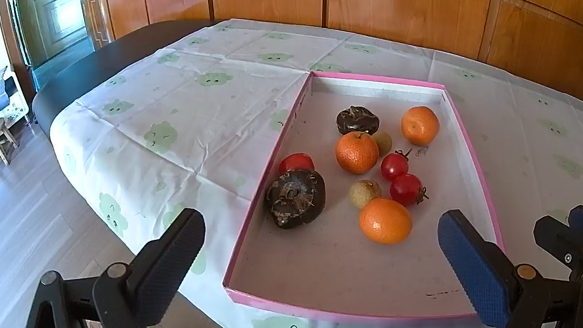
The width across the big dark fruit at (294, 198) works out to forty-nine millimetres.
The smaller dark fruit at (357, 120) lies at roughly two hundred eighty-nine millimetres from the camera.
In this image, the depth of the tablecloth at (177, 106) is roughly three hundred sixty-one millimetres.
From the camera's viewpoint, the closer of the pink tray and the table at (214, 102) is the pink tray.
The camera's distance to the big dark fruit at (294, 198) comes out to two hundred five millimetres.
